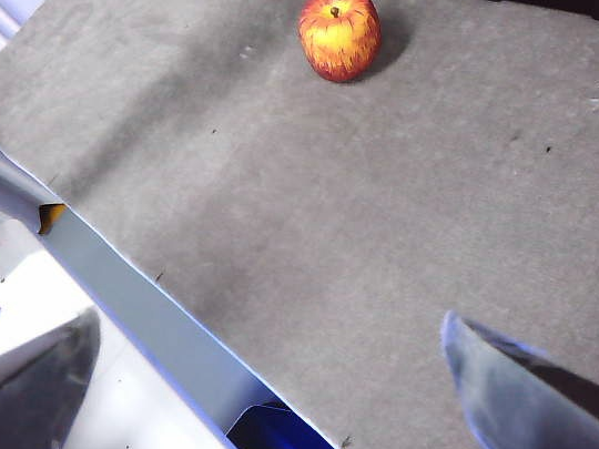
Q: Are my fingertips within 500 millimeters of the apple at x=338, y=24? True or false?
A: true
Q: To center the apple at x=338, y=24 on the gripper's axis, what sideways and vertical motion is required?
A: right 53 millimeters, up 80 millimeters
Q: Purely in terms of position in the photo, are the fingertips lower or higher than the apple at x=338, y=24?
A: lower
